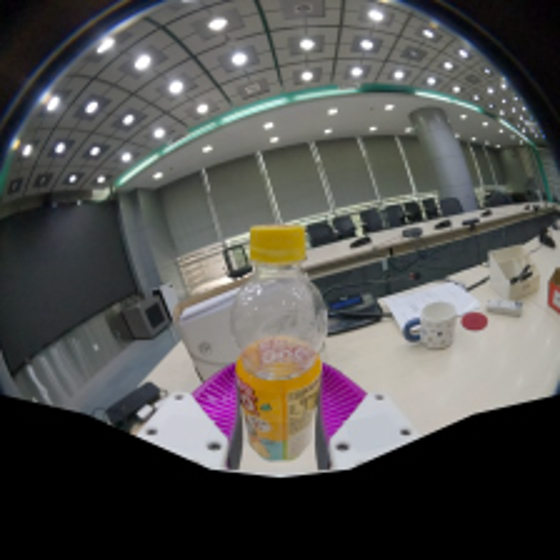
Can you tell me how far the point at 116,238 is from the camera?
326.6cm

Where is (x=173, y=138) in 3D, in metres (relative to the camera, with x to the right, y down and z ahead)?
(-1.693, -2.232, 2.611)

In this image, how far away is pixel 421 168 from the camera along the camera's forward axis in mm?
4898

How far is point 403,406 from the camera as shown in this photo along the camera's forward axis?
288mm

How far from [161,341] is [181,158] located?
10.944 ft

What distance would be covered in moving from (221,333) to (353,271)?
66.26 inches

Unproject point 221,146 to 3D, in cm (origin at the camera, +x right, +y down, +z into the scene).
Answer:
(-114.7, -258.4, 356.3)

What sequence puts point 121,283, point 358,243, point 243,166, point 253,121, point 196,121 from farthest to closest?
point 243,166 > point 121,283 > point 253,121 > point 196,121 > point 358,243

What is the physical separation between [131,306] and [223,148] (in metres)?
3.490

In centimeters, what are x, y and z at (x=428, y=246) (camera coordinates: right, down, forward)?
(128.7, -28.7, 155.9)

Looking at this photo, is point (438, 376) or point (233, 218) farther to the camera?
point (233, 218)

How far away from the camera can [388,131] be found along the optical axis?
13.978 feet

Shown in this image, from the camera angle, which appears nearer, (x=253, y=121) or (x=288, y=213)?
(x=253, y=121)

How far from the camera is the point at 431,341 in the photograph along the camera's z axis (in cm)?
38.6

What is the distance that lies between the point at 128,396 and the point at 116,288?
367.2 cm

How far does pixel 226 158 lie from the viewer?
14.405ft

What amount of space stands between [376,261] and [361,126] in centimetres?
419.0

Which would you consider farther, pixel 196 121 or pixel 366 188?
pixel 366 188

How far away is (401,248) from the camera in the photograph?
160.1 cm

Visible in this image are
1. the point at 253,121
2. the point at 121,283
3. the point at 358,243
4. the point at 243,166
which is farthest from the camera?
the point at 243,166

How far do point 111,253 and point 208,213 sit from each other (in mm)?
2507

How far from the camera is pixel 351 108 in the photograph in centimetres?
293.0

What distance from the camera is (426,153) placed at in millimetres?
3233
